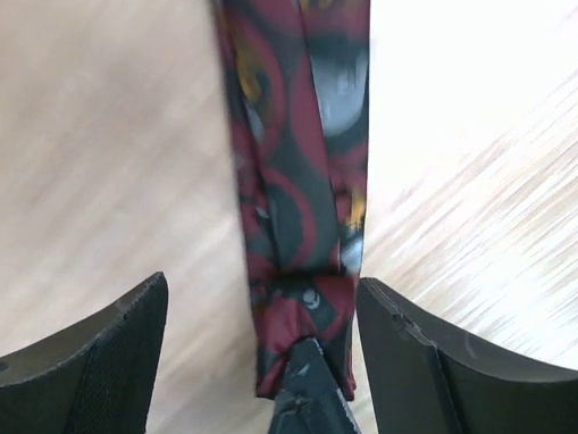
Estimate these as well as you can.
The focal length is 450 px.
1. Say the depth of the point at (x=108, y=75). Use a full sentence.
The range from the camera to the point at (x=108, y=75) is 0.21 m.
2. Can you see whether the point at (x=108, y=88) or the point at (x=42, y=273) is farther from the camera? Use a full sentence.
Measured from the camera, the farther of the point at (x=108, y=88) and the point at (x=42, y=273) is the point at (x=42, y=273).
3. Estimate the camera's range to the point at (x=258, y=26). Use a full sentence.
The point at (x=258, y=26) sits 0.20 m from the camera.
